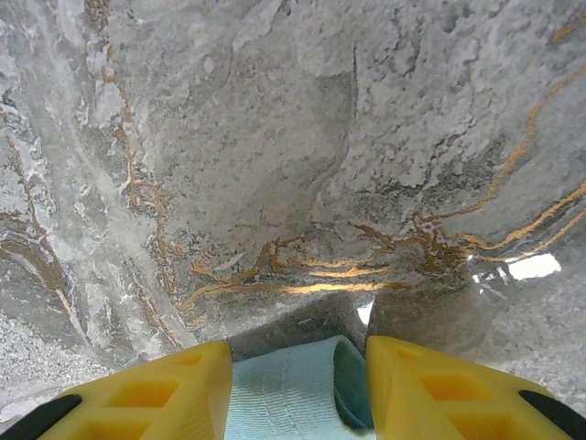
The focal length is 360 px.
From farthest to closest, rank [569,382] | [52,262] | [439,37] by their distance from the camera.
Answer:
[52,262], [569,382], [439,37]

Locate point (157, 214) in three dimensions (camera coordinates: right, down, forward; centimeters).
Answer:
(-3.7, -0.1, 9.6)

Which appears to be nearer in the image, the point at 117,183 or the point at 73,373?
the point at 117,183

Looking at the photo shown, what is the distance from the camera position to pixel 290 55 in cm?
7.4

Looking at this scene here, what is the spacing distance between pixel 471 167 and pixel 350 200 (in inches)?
1.03

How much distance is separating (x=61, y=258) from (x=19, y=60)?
0.056m

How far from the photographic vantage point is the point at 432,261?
8.4 cm

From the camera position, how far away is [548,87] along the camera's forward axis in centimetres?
6.6

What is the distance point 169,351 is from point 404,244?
0.266 ft

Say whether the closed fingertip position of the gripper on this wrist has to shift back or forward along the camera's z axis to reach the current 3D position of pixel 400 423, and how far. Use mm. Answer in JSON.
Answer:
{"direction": "back", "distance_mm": 27}

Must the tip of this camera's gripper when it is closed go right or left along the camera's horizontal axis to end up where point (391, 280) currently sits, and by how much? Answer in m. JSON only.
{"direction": "right", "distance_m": 0.023}

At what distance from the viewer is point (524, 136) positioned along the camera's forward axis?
0.230ft

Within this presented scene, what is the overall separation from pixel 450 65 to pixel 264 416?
9.4 centimetres

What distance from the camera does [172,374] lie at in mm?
73

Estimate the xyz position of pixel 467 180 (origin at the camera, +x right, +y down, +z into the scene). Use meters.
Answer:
(0.037, -0.009, 0.075)

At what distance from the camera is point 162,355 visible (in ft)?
0.379

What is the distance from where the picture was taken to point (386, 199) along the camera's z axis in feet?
0.265

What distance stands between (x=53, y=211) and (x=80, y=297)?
1.16 inches

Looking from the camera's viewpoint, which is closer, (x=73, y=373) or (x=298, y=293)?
(x=298, y=293)

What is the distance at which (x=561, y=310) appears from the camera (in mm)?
81

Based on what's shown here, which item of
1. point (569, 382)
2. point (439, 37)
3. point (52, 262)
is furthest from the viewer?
point (52, 262)

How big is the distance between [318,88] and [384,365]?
0.061m

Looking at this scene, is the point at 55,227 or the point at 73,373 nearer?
the point at 55,227

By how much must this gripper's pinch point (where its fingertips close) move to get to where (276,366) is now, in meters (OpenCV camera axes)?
(-0.006, 0.004, 0.003)

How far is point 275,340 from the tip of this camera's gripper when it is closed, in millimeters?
12

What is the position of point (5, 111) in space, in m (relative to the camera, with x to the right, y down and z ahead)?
(-0.077, -0.029, 0.094)

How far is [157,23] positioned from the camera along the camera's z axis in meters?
0.077
